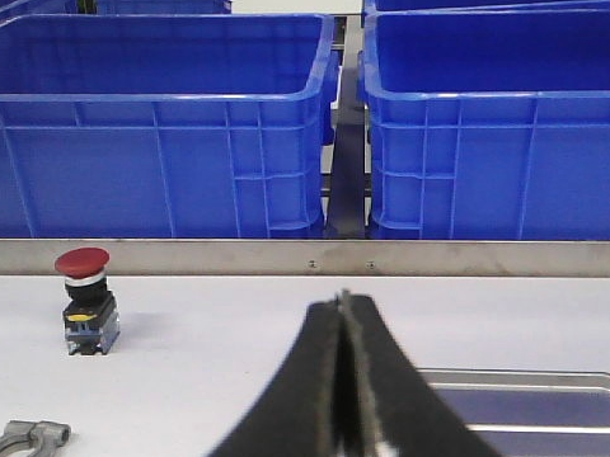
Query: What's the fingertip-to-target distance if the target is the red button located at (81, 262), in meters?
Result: 0.398
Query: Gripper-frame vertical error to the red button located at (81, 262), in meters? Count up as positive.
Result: -0.154
